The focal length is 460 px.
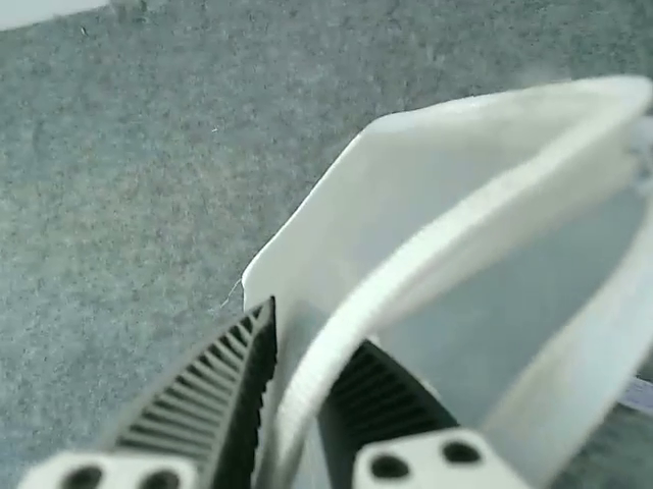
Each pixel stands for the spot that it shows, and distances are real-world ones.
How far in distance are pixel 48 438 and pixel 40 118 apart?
0.242 meters

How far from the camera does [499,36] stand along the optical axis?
33.2cm

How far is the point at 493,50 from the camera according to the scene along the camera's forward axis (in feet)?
1.078

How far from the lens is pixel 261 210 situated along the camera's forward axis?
0.316 m

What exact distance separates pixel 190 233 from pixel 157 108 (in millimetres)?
109

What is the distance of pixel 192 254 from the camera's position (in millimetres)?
314

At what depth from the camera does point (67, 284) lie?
0.321 meters

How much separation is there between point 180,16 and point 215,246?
20.6 centimetres

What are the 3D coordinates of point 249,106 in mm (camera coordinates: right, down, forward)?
(-57, -105, 342)

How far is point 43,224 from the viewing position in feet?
1.108

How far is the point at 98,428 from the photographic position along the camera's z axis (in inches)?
11.38

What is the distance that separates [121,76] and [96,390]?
24.0 cm

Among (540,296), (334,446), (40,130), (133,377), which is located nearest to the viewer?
(334,446)

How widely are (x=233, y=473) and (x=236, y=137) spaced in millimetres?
296

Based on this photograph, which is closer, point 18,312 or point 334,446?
point 334,446

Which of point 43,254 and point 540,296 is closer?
point 540,296

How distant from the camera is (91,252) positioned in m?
0.325

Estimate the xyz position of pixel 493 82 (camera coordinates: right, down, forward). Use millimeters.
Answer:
(116, -114, 320)

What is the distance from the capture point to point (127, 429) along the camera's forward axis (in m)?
0.065

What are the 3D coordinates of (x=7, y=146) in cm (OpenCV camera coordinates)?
(-25.1, -8.0, 36.4)

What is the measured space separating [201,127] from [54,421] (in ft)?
0.725

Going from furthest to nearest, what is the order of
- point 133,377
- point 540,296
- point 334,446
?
1. point 133,377
2. point 540,296
3. point 334,446

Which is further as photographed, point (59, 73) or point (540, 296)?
point (59, 73)
